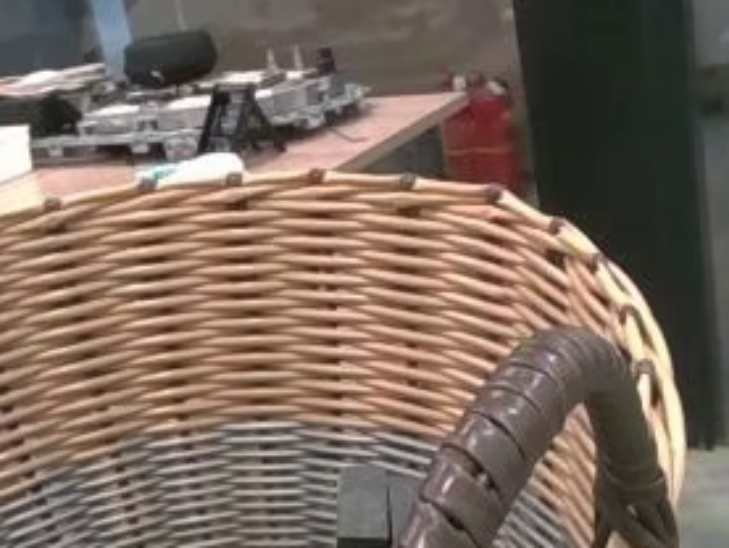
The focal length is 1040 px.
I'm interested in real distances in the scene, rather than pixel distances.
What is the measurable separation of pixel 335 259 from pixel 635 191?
60.54 inches

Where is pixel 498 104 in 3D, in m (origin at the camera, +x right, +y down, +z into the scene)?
(0.255, -0.327, 1.994)

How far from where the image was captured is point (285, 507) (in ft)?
1.432

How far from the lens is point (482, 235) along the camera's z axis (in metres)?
0.394

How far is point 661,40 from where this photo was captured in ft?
5.721

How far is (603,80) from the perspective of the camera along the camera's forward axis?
1816mm

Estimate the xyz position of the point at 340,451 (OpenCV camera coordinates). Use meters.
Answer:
(-0.010, 0.072, 0.427)

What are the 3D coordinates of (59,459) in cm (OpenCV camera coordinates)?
(-12.7, 7.7, 43.0)

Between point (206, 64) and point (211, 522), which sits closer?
point (211, 522)

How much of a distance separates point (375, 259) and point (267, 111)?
135.1 centimetres

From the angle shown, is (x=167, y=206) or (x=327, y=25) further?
(x=327, y=25)

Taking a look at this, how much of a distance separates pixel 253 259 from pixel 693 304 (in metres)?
1.612

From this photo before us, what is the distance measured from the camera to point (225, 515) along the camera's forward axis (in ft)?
1.446

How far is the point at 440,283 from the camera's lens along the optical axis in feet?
1.321

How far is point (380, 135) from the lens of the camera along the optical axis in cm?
169.2

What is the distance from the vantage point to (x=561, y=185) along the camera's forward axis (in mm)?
1934

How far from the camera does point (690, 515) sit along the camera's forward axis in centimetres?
182.0

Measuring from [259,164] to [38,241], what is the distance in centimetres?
124.9

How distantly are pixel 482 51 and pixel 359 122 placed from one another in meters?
0.375

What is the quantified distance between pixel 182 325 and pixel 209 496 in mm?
74

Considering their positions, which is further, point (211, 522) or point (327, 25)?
point (327, 25)
